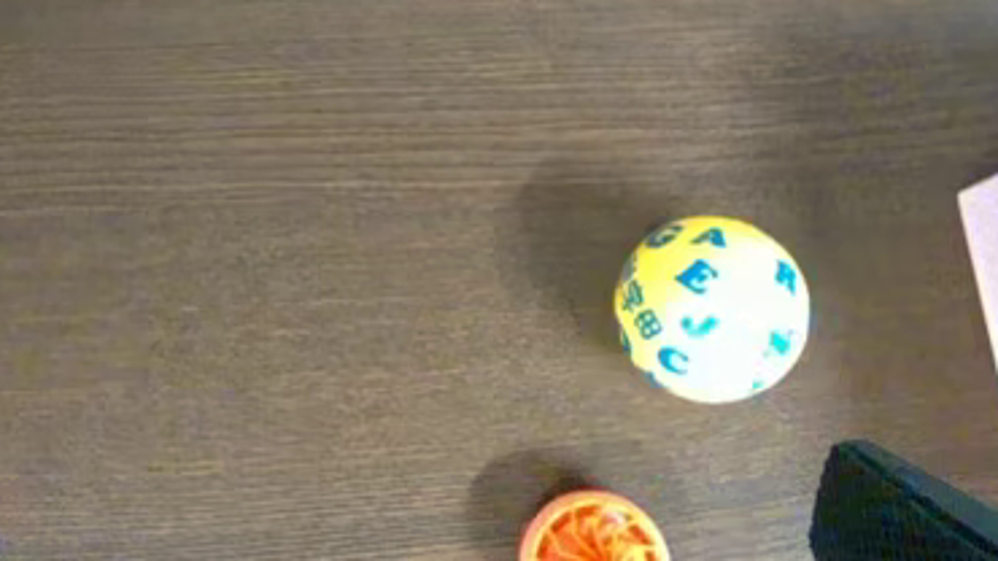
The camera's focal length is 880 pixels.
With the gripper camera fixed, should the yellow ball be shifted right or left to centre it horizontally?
left

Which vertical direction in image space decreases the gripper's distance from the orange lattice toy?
down

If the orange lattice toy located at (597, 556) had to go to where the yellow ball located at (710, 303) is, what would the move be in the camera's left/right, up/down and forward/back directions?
right: 36 mm, then up: 88 mm, then back: 8 mm

